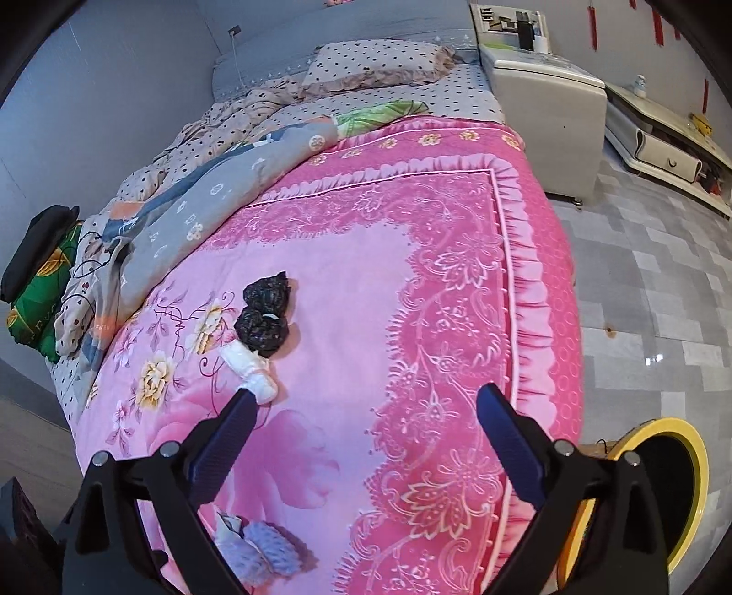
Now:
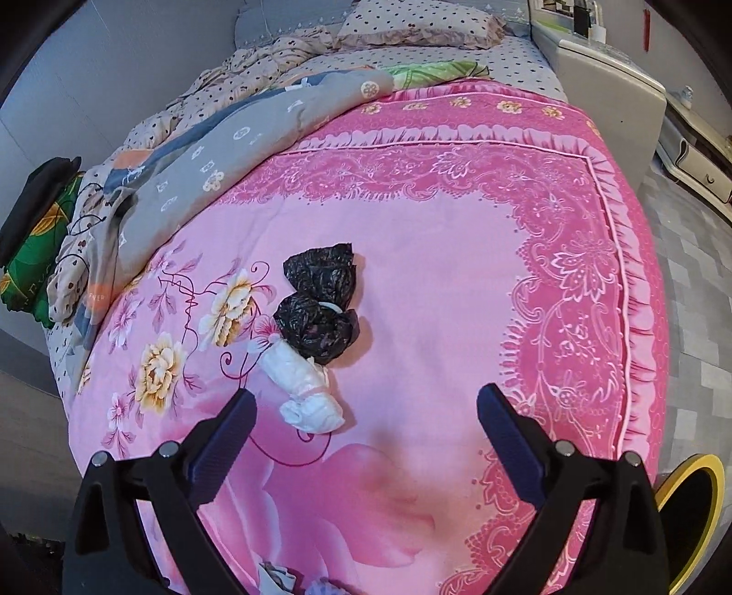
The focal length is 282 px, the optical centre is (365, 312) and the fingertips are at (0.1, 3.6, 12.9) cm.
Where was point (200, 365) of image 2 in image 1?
[185, 370]
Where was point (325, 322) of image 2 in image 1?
[265, 325]
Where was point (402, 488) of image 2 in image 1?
[317, 441]
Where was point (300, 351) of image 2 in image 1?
[249, 346]
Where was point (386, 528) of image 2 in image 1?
[306, 474]
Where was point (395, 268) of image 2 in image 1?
[318, 285]
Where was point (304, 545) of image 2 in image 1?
[249, 494]
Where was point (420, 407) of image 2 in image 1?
[330, 380]
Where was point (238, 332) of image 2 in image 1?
[212, 342]
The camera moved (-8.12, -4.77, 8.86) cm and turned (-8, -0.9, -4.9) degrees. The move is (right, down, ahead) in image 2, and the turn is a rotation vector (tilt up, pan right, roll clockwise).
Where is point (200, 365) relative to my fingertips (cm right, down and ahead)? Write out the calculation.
Same point in image 1: (185, 370)
Lens distortion: noticeable, but triangulation still works here
Without the rotation = (185, 370) rotated by (8, 0.9, 4.9) degrees = (191, 315)
Disparity in y = 315 - 365 = -50 px
Pixels from centre = 315 - 312 = 3 px
Depth = (focal length · move down - pixels from centre · move ahead) / disparity = (282 · (-4.77) - 3 · 8.86) / (-50) = (-1345.14 - 26.58) / (-50) = -1371.72 / (-50) = 27.4 cm
Right of the camera ≈ -18.7 cm
Down from the camera ≈ 6.0 cm
Offset = (right, down, depth) - fingertips = (-18.7, 6.0, 27.4) - (0.1, 3.6, 12.9) = (-18.8, 2.4, 14.5) cm
Would the fingertips close on that exact spot? no
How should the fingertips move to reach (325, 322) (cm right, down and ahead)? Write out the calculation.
Same point in image 1: (265, 325)
Lens distortion: too large to triangulate
Estimated depth ≈ 23.4 cm
Right of the camera = (x - centre x) · depth / focal length = (325 - 365) · 23.4 / 282 = -3.3 cm
Down from the camera = (y - centre y) · depth / focal length = (322 - 312) · 23.4 / 282 = 0.8 cm
Offset = (right, down, depth) - fingertips = (-3.3, 0.8, 23.4) - (0.1, 3.6, 12.9) = (-3.4, -2.8, 10.5) cm
Would the fingertips close on that exact spot? no
